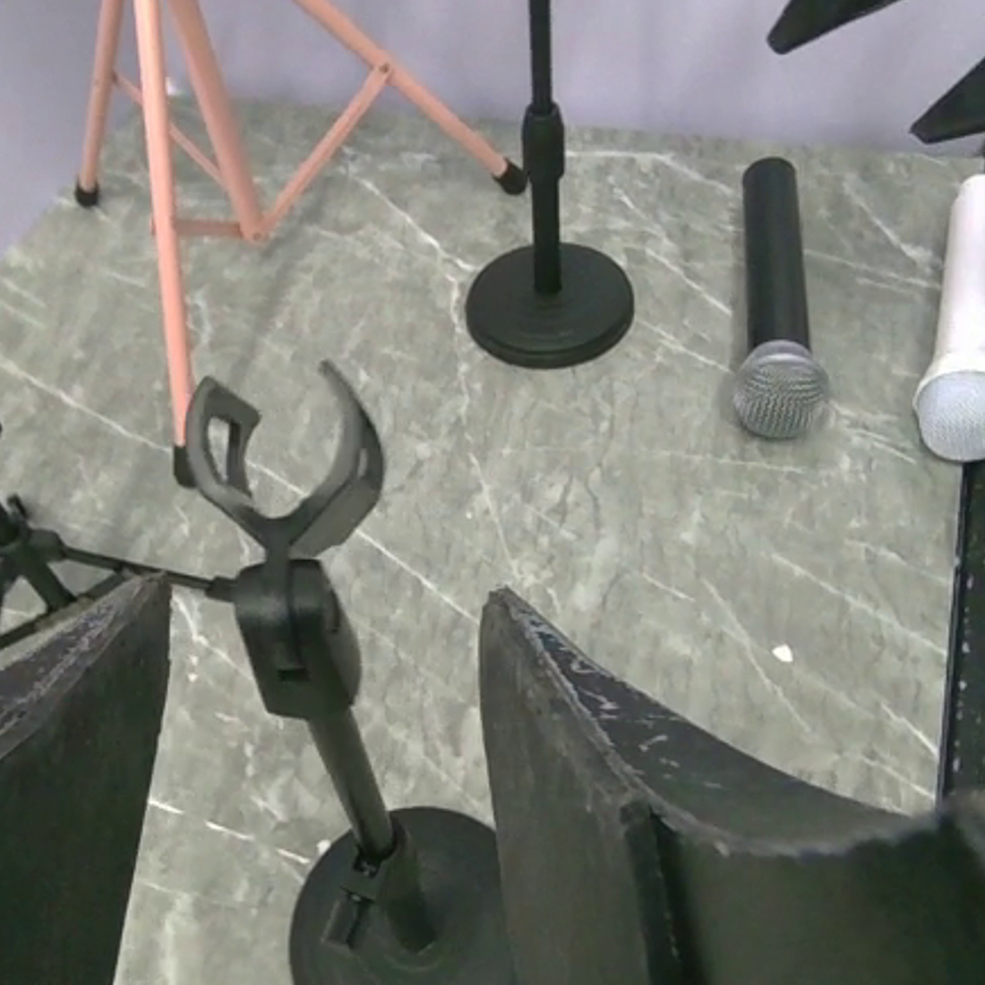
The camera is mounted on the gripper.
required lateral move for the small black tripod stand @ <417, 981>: Right
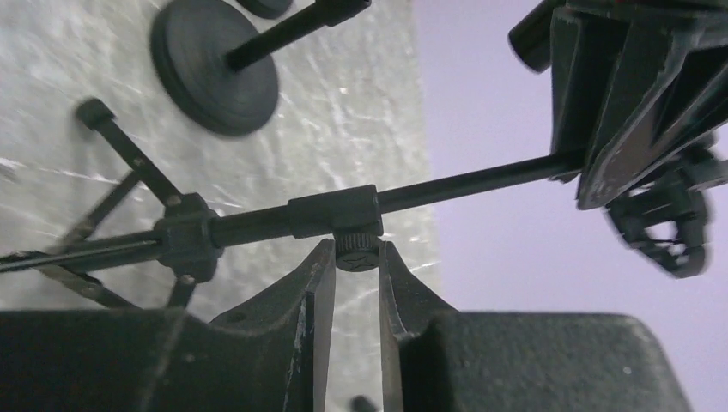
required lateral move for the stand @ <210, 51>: Left
